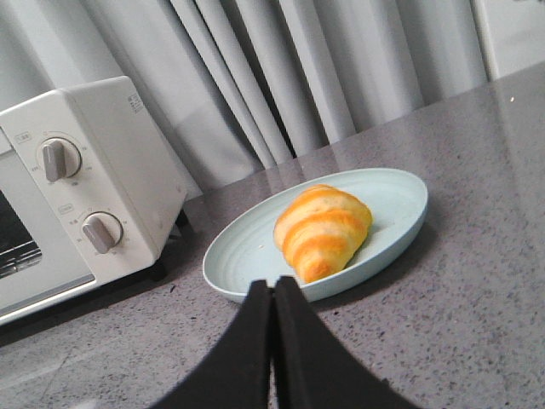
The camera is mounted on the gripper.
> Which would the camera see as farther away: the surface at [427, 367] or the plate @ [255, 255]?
the plate @ [255, 255]
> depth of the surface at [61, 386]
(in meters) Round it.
~0.33 meters
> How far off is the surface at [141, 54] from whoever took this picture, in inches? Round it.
~26 inches
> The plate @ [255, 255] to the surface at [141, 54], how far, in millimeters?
~422 millimeters
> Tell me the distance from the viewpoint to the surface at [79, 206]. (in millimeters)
~384 millimeters
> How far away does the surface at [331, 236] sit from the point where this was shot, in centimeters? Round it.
~31 centimeters
